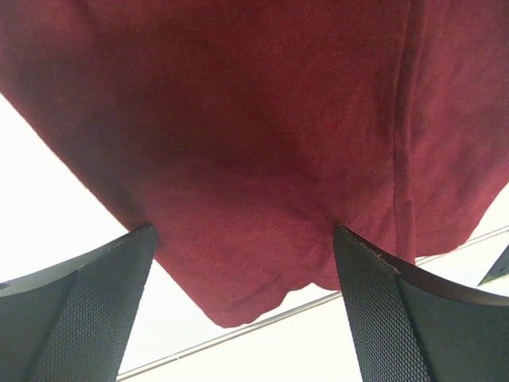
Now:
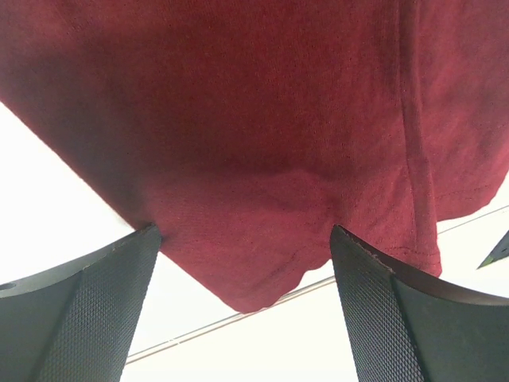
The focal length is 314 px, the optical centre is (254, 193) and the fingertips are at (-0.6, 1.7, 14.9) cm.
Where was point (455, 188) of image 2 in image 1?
[434, 227]
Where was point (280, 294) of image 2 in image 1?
[262, 312]
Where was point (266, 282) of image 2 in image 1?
[251, 298]
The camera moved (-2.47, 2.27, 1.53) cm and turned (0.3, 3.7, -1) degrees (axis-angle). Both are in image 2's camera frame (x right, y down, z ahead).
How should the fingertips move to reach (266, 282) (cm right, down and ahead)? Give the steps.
Match in image 1: (251, 298)
Lens distortion: small
With the camera's turn undone = (251, 298) rotated by (-0.3, -3.7, 1) degrees = (229, 300)
Shift in x = 229 - 266 = -37 px
Pixels from centre = 229 - 254 = -25 px
Depth = (focal length × move right - pixels from centre × move ahead) / shift = (314 × (-2.47) - (-25) × 1.53) / (-37) = (-775.58 - (-38.25)) / (-37) = -737.33 / (-37) = 19.9 cm
Right of the camera = (x - centre x) × depth / focal length = (266 - 254) × 19.9 / 314 = 0.8 cm
Down from the camera = (y - centre y) × depth / focal length = (282 - 193) × 19.9 / 314 = 5.6 cm
From the fingertips = (right, down, depth) - fingertips = (0.8, 5.6, 19.9) - (-0.6, 1.7, 14.9) = (1.4, 3.9, 5.0) cm
Between the fingers? no
